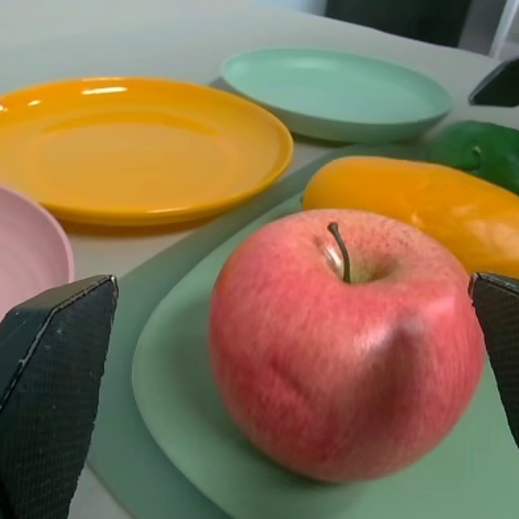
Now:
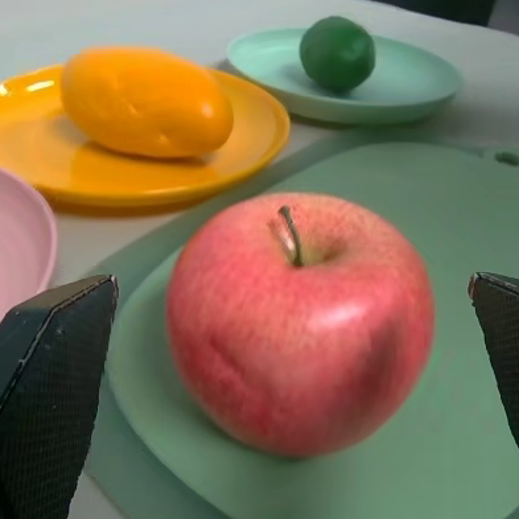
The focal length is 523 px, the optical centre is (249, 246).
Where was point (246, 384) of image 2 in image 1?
[310, 408]
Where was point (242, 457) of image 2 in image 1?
[287, 484]
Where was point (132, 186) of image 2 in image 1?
[139, 205]
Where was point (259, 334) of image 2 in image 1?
[324, 355]
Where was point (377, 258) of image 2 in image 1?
[431, 274]
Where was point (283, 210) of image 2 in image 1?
[331, 226]
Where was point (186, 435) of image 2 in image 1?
[227, 462]
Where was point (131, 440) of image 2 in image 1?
[169, 470]
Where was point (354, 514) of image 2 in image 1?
out of view
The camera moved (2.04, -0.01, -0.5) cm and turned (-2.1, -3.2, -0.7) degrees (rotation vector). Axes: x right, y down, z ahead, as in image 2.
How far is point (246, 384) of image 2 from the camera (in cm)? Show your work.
Same point in image 1: (310, 408)
Lens distortion: small
Without the rotation = (310, 408) rotated by (2.1, 3.2, 0.7) degrees = (337, 389)
Shift in x = 337 - 246 = 91 px
Pixels from centre = 337 - 249 = 88 px
Depth = (focal length · move right - pixels from centre · move ahead) / shift = (523 · 2.04 - 88 · (-0.5)) / 91 = (1066.92 - (-44)) / 91 = 1110.92 / 91 = 12.2 cm
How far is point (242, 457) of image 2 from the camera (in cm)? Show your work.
Same point in image 1: (287, 484)
Lens distortion: small
Without the rotation = (287, 484) rotated by (2.1, 3.2, 0.7) degrees = (313, 463)
Shift in x = 313 - 242 = 71 px
Pixels from centre = 313 - 249 = 64 px
Depth = (focal length · move right - pixels from centre · move ahead) / shift = (523 · 2.04 - 64 · (-0.5)) / 71 = (1066.92 - (-32)) / 71 = 1098.92 / 71 = 15.5 cm
